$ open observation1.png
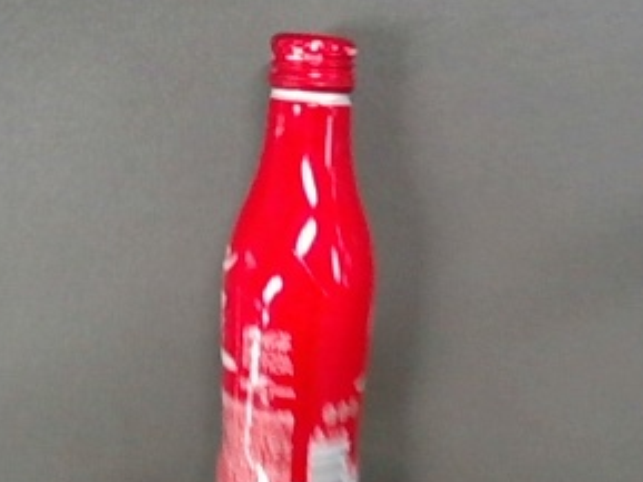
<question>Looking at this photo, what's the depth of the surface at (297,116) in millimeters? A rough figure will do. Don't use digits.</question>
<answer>two hundred seventy-two millimetres</answer>
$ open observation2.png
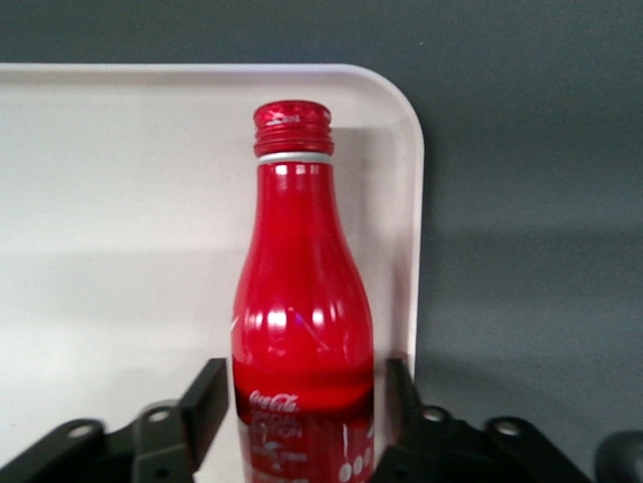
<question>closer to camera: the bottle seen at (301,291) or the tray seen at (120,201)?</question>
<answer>the bottle</answer>
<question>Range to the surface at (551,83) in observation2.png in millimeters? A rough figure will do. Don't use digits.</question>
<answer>one hundred sixty-two millimetres</answer>
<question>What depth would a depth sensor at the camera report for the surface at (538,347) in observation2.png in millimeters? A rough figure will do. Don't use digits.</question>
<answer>one hundred sixty-eight millimetres</answer>
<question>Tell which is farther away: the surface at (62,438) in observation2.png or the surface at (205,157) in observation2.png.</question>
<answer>the surface at (205,157) in observation2.png</answer>
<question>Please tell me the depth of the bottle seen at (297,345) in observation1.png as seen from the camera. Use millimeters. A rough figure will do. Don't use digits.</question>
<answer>two hundred seventy-four millimetres</answer>
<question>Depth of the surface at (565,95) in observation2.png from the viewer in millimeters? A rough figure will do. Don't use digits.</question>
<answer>one hundred sixty-two millimetres</answer>
